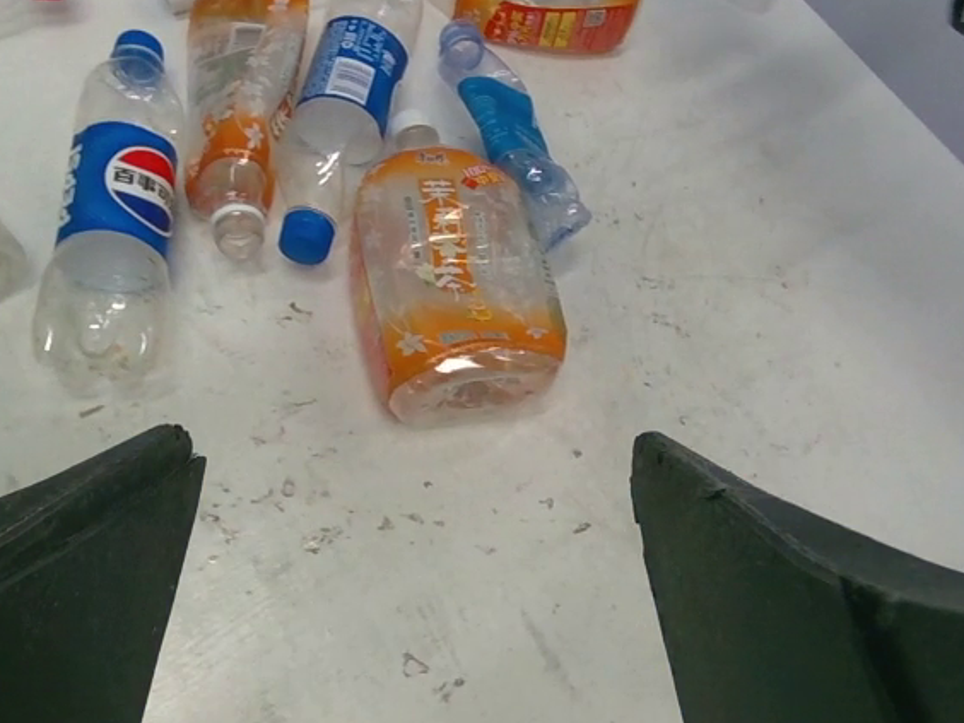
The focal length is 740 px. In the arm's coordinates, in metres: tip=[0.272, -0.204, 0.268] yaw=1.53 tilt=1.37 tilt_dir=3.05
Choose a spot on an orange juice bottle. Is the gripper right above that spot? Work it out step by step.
Orange juice bottle: at (457, 299)
Where the gripper would land: (313, 620)
Gap right in the picture ≈ 0.056 m
Gap up in the picture ≈ 0.151 m
Picture right, in the arm's axes = (cos(yaw), sin(yaw)) = (cos(1.53), sin(1.53)) = (0.041, 0.999)
Picture up, in the arm's axes = (-sin(yaw), cos(yaw)) = (-0.999, 0.041)
Move = gap right × picture right + gap up × picture up = 0.056 × (0.041, 0.999) + 0.151 × (-0.999, 0.041) = (-0.149, 0.062) m
Goal = tip + move = (0.272, -0.204) + (-0.149, 0.062) = (0.123, -0.142) m
Distance to move = √((-0.149)² + 0.062²) = 0.161 m
Lined up (within 0.02 m)? 0.161 ≥ 0.02, so no
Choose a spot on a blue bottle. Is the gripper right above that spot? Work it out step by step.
Blue bottle: at (477, 72)
Where the gripper would land: (313, 620)
Gap right in the picture ≈ 0.079 m
Gap up in the picture ≈ 0.358 m
Picture right, in the arm's axes = (cos(yaw), sin(yaw)) = (cos(1.53), sin(1.53)) = (0.041, 0.999)
Picture up, in the arm's axes = (-sin(yaw), cos(yaw)) = (-0.999, 0.041)
Move = gap right × picture right + gap up × picture up = 0.079 × (0.041, 0.999) + 0.358 × (-0.999, 0.041) = (-0.354, 0.094) m
Goal = tip + move = (0.272, -0.204) + (-0.354, 0.094) = (-0.082, -0.110) m
Distance to move = √((-0.354)² + 0.094²) = 0.366 m
Lined up (within 0.02 m)? 0.366 ≥ 0.02, so no
